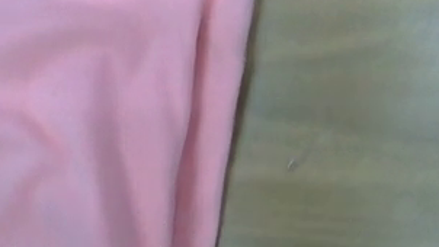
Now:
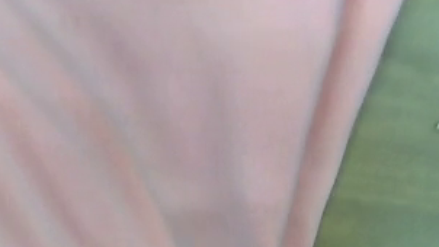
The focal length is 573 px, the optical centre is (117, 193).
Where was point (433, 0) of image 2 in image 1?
[263, 72]
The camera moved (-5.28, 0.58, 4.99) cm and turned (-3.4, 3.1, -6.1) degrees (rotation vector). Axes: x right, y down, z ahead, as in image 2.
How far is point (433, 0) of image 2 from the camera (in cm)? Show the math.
Same point in image 1: (263, 72)
Lens distortion: too large to triangulate
Depth ≈ 19.2 cm
